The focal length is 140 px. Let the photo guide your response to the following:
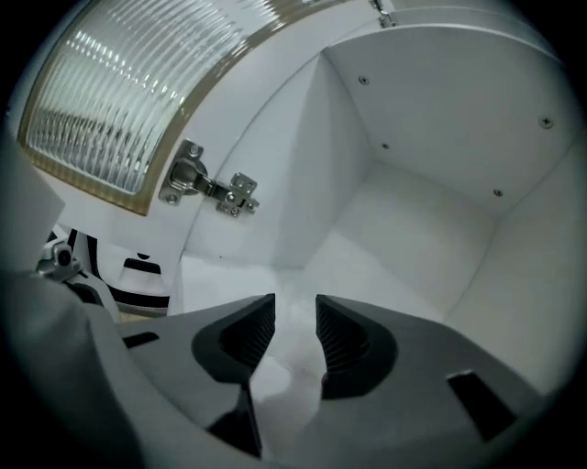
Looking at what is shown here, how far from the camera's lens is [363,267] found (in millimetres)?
237

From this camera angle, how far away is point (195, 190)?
0.379ft

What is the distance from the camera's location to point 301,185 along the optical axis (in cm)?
19.2

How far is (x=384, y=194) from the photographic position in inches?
9.52

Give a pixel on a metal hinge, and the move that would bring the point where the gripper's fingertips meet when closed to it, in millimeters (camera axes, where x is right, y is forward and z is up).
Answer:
(205,188), offset (-79, 10, 95)

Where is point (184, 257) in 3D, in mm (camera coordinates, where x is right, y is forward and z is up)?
(-134, 141, -32)

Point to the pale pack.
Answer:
(291, 341)

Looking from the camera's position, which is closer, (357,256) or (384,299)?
(384,299)

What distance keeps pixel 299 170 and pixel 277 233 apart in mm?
97

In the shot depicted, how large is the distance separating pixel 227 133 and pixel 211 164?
33 mm

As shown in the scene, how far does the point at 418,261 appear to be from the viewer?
0.179 m

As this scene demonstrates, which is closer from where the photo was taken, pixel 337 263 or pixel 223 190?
pixel 223 190

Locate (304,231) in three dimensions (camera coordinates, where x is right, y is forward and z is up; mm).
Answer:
(16, 248, 0)

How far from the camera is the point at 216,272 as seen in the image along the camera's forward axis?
165 mm

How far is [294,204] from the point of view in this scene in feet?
0.670

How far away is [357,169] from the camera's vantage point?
0.801ft

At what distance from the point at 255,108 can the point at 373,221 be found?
0.840ft

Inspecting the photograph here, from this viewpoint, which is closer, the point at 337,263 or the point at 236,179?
the point at 236,179

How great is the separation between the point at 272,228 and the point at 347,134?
0.190 metres
